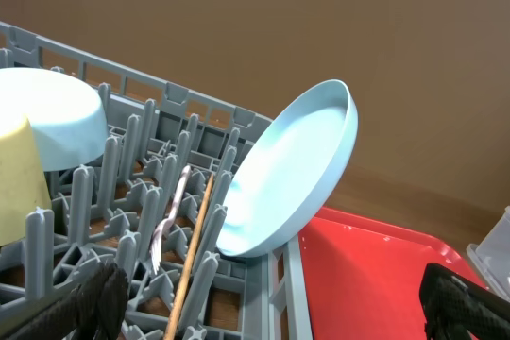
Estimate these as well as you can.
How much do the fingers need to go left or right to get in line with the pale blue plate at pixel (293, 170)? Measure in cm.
1.9 right
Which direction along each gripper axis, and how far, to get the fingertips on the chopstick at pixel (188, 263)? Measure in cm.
7.4 left, 11.8 down and 13.3 forward
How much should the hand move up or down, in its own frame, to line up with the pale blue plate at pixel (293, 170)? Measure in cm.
6.3 down
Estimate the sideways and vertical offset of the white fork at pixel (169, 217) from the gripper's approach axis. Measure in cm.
9.7 left and 9.3 down
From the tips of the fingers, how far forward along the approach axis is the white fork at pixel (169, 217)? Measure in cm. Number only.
16.7
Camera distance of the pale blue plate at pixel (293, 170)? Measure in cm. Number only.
30.8
